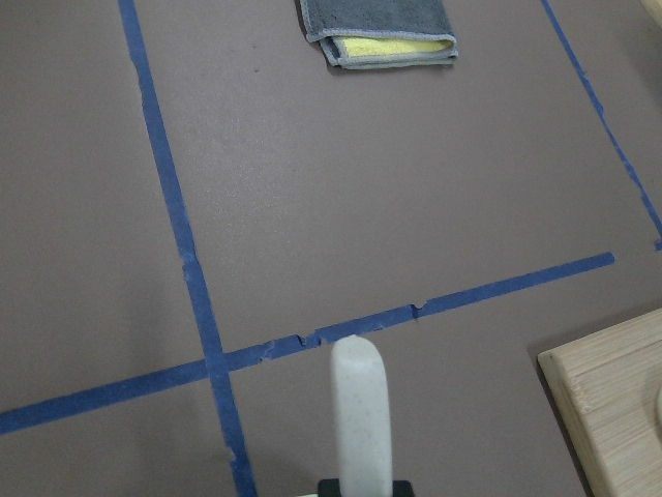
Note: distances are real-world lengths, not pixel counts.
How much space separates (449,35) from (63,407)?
363mm

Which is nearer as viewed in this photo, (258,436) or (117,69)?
(258,436)

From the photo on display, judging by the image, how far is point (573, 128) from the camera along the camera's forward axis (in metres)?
0.42

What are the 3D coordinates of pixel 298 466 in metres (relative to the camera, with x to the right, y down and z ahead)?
(-0.017, 0.110, 0.246)

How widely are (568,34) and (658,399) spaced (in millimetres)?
345

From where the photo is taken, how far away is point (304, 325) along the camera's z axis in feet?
0.90

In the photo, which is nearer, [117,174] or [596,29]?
[117,174]

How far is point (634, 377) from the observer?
1.063ft

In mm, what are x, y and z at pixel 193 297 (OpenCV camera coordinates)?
(-74, 25, 258)

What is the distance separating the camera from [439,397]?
0.29m

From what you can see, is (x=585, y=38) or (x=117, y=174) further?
(x=585, y=38)

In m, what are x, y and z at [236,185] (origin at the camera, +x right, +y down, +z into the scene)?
(-0.057, -0.039, 0.289)

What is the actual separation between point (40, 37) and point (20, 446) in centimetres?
22.4

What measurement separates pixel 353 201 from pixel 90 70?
17.6cm

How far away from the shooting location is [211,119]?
11.77 inches

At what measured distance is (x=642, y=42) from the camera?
20.22 inches

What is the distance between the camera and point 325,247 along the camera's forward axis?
0.29 metres

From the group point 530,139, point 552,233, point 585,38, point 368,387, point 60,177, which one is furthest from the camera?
point 585,38

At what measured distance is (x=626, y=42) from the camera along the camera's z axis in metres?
0.50

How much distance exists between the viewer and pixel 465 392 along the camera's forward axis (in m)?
0.29

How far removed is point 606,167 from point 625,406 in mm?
209

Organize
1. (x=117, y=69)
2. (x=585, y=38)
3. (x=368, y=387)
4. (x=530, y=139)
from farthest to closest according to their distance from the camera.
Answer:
(x=585, y=38), (x=530, y=139), (x=117, y=69), (x=368, y=387)

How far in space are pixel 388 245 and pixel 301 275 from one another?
0.06 meters
